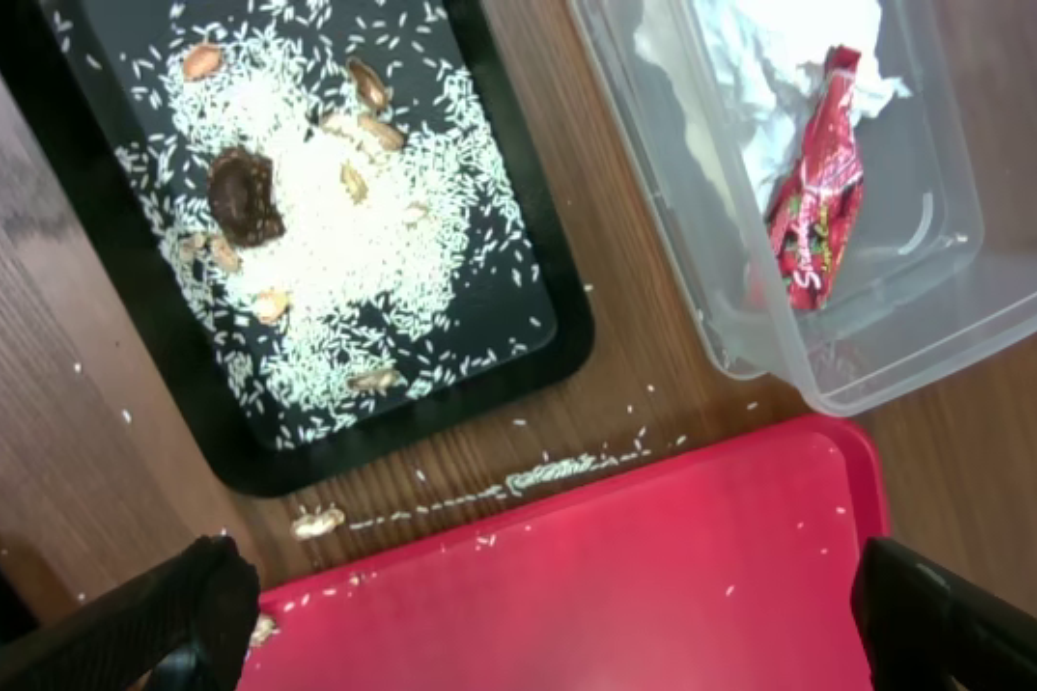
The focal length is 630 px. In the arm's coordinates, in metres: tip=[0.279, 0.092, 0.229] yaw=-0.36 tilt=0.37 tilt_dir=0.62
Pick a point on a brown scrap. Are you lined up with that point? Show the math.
Brown scrap: pixel (317, 520)
Spot straight below the gripper: (453, 345)
Error right in the picture ≈ -0.073 m
Error up in the picture ≈ -0.093 m
Picture right, in the arm's axes = (cos(yaw), sin(yaw)) = (cos(-0.36), sin(-0.36)) = (0.936, -0.352)
Picture up, in the arm's axes = (-sin(yaw), cos(yaw)) = (0.352, 0.936)
Move = error right · picture right + error up · picture up = -0.073 · (0.936, -0.352) + (-0.093) · (0.352, 0.936) = (-0.101, -0.061) m
Target = tip + move = (0.279, 0.092) + (-0.101, -0.061) = (0.178, 0.031) m
Length of the move = √((-0.101)² + (-0.061)²) = 0.118 m
Lined up (within 0.02 m)? 0.118 ≥ 0.02, so no
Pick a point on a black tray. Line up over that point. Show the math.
Black tray: pixel (545, 358)
Spot straight below the gripper: (453, 345)
Error right in the picture ≈ 0.049 m
Error up in the picture ≈ -0.007 m
Picture right, in the arm's axes = (cos(yaw), sin(yaw)) = (cos(-0.36), sin(-0.36)) = (0.936, -0.352)
Picture up, in the arm's axes = (-sin(yaw), cos(yaw)) = (0.352, 0.936)
Move = error right · picture right + error up · picture up = 0.049 · (0.936, -0.352) + (-0.007) · (0.352, 0.936) = (0.043, -0.024) m
Target = tip + move = (0.279, 0.092) + (0.043, -0.024) = (0.322, 0.068) m
Length of the move = √(0.043² + (-0.024)²) = 0.049 m
Lined up before moving (within 0.02 m)? 0.049 ≥ 0.02, so no
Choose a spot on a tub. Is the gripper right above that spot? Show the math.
Tub: pixel (1020, 290)
Spot straight below the gripper: (453, 345)
Error right in the picture ≈ 0.263 m
Error up in the picture ≈ 0.033 m
Picture right, in the arm's axes = (cos(yaw), sin(yaw)) = (cos(-0.36), sin(-0.36)) = (0.936, -0.352)
Picture up, in the arm's axes = (-sin(yaw), cos(yaw)) = (0.352, 0.936)
Move = error right · picture right + error up · picture up = 0.263 · (0.936, -0.352) + 0.033 · (0.352, 0.936) = (0.258, -0.062) m
Target = tip + move = (0.279, 0.092) + (0.258, -0.062) = (0.537, 0.030) m
Length of the move = √(0.258² + (-0.062)²) = 0.265 m
Lined up (within 0.02 m)? 0.265 ≥ 0.02, so no
